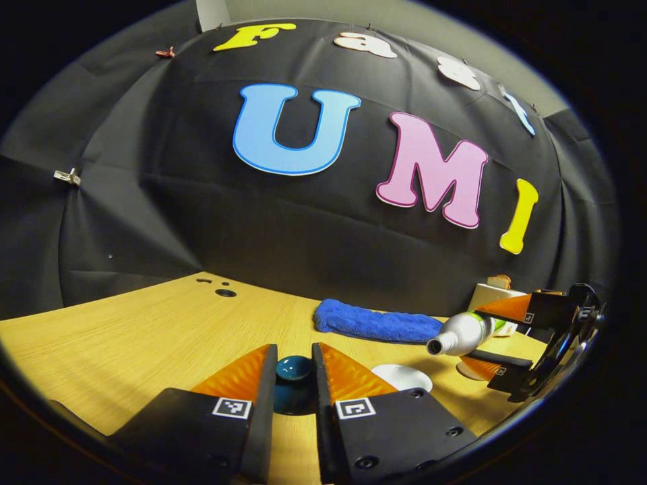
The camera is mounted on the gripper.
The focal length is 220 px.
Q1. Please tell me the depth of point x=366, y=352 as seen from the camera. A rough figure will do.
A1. 32 cm

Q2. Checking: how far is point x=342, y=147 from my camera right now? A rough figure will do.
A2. 50 cm

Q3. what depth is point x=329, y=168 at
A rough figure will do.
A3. 51 cm

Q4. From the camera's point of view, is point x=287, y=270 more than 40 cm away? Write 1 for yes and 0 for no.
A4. 1

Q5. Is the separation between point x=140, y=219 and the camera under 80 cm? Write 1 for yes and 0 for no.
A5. 1

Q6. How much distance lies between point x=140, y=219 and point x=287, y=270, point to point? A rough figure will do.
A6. 46 cm

